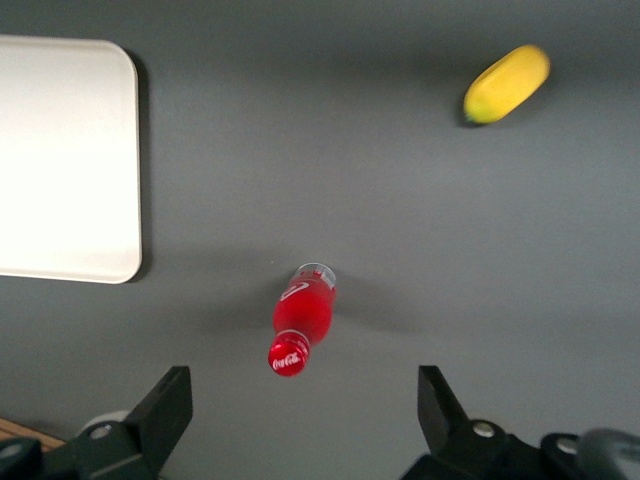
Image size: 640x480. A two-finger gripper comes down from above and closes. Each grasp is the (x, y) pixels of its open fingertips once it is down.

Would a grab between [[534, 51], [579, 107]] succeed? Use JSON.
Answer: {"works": false, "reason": "slips"}

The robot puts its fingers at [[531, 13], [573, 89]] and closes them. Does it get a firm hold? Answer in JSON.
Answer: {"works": false, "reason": "misses"}

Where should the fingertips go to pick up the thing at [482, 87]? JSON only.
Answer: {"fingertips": [[477, 63], [520, 112]]}

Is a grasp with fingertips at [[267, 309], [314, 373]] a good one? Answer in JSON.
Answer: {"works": true}

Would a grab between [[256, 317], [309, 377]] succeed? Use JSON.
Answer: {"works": true}

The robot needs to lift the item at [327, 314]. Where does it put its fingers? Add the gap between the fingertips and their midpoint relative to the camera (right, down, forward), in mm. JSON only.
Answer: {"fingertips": [[250, 317], [345, 344]], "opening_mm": 76, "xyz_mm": [-20, 69, 296]}

